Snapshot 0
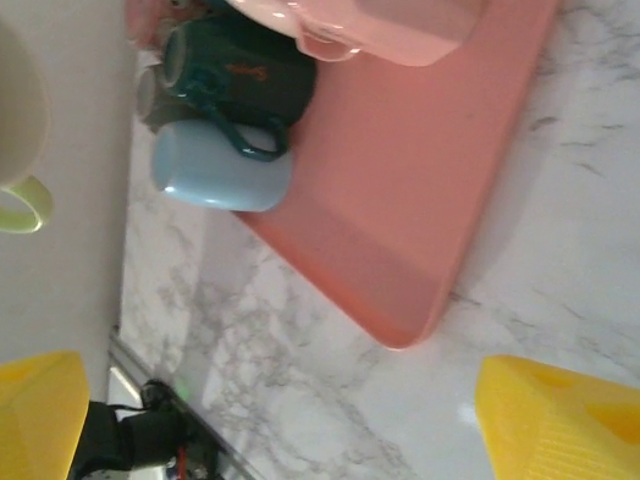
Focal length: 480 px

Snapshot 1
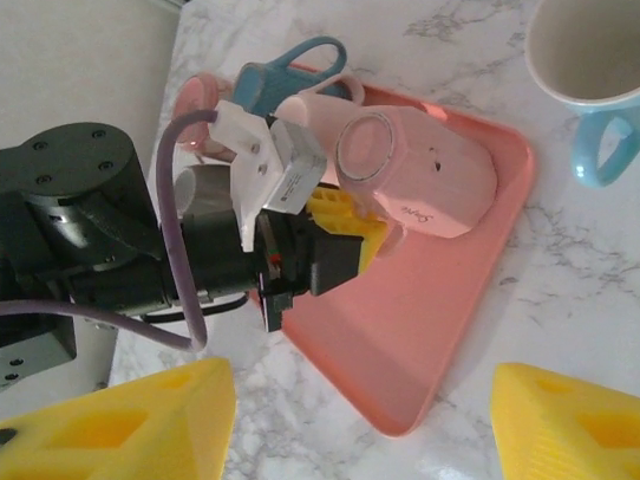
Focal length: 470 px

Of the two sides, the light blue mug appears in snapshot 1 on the right.
